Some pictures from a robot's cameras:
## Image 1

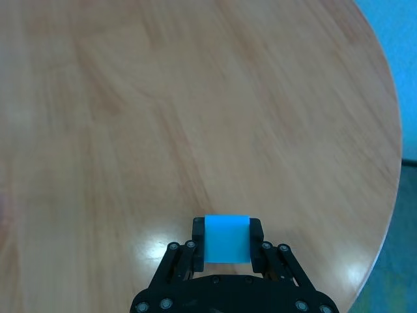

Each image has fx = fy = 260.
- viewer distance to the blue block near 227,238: 15.9 centimetres
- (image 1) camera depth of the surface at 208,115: 23.8 centimetres
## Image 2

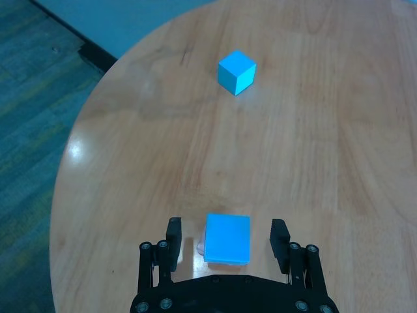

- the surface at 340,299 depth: 20.6 centimetres
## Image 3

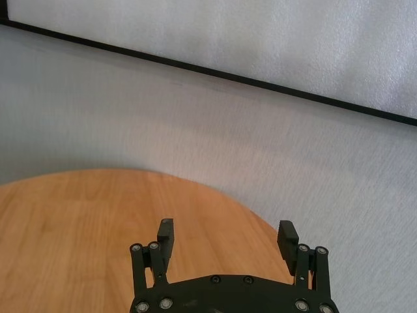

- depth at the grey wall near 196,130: 53.7 centimetres
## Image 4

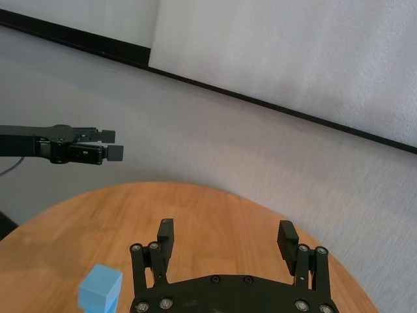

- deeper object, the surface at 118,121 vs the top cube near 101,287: the surface at 118,121
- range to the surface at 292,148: 57.9 centimetres
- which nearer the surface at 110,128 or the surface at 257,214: the surface at 257,214
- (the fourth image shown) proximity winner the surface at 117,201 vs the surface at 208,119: the surface at 117,201
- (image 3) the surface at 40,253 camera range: 34.3 centimetres
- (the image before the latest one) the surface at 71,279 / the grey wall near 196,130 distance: 33.5 centimetres
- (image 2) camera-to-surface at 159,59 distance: 33.0 centimetres
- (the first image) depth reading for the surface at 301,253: 19.5 centimetres
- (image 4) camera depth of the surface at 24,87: 100.1 centimetres
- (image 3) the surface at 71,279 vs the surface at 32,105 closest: the surface at 71,279
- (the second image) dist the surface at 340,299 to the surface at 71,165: 27.6 centimetres
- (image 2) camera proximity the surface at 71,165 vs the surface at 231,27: the surface at 71,165
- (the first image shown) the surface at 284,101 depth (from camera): 24.4 centimetres
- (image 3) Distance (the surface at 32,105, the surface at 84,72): 17.1 centimetres
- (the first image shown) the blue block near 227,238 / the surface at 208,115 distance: 12.0 centimetres
